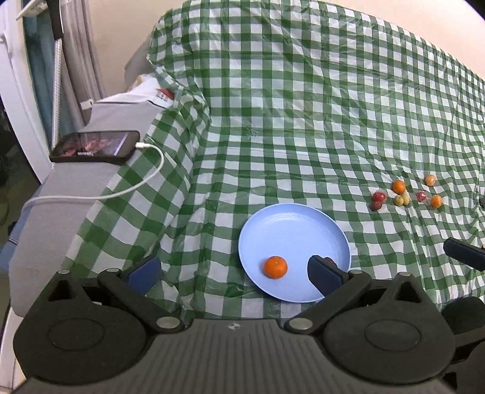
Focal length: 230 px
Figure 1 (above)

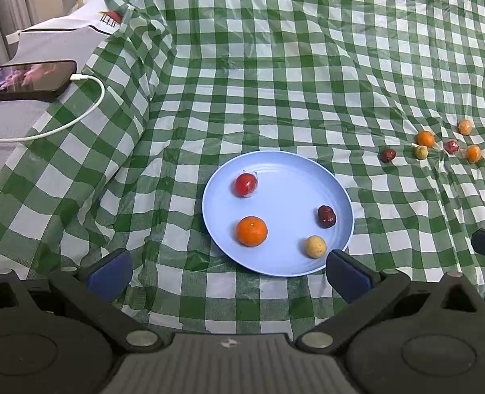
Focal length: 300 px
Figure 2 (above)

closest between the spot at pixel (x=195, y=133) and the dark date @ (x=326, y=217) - the dark date @ (x=326, y=217)
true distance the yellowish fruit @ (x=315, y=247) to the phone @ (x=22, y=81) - 0.42 m
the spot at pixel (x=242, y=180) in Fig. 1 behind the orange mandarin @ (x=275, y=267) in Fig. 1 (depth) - 0.17 m
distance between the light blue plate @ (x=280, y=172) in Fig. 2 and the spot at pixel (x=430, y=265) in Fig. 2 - 0.26 m
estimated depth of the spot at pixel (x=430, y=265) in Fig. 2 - 0.35 m
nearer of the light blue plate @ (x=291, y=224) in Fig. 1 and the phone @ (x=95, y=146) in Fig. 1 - the phone
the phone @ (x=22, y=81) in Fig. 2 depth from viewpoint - 0.27 m
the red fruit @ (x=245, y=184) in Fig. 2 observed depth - 0.40 m
